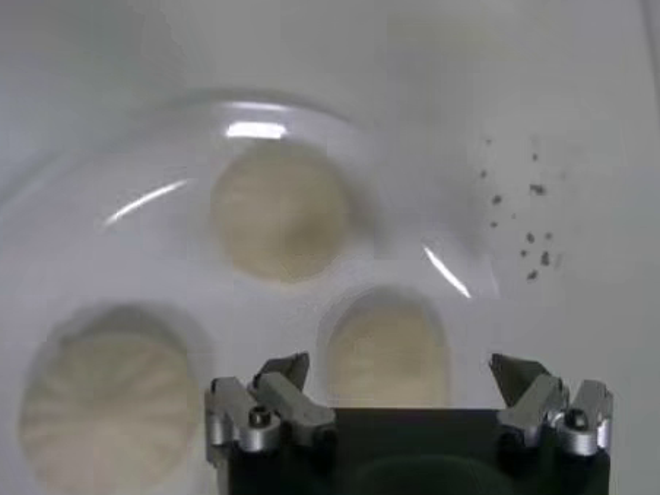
Relative to the camera, the baozi at <389, 352> sits at a depth of 300 millimetres.
Relative to the camera, the spot at <288, 35> sits at a depth of 319 millimetres.
Relative to the camera, the spot at <139, 101> sits at a depth of 295 millimetres.
